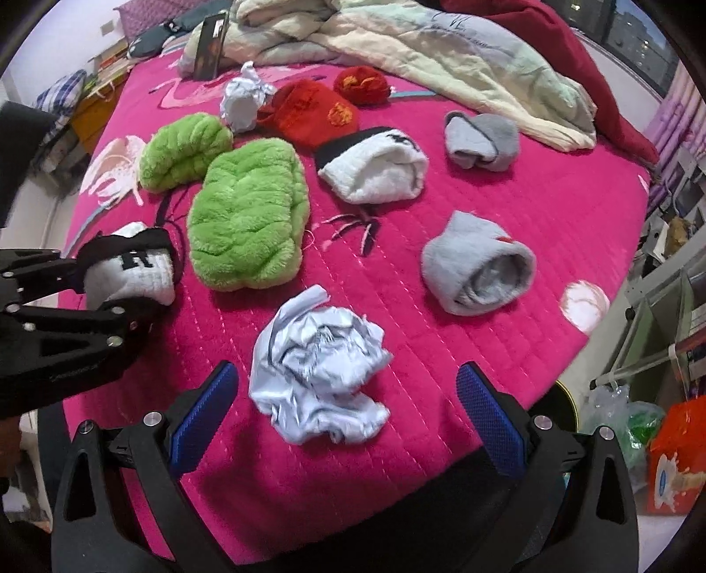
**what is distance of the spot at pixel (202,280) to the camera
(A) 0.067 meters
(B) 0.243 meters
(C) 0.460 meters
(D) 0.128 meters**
D

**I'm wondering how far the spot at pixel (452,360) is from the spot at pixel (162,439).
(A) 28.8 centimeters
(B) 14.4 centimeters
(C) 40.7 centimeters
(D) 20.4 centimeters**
B

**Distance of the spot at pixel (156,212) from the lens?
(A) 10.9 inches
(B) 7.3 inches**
B

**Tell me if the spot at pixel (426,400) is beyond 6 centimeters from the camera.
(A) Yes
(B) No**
A

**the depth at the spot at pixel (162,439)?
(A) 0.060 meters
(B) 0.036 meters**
A

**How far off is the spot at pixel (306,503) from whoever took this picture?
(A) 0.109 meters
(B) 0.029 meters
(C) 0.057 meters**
A

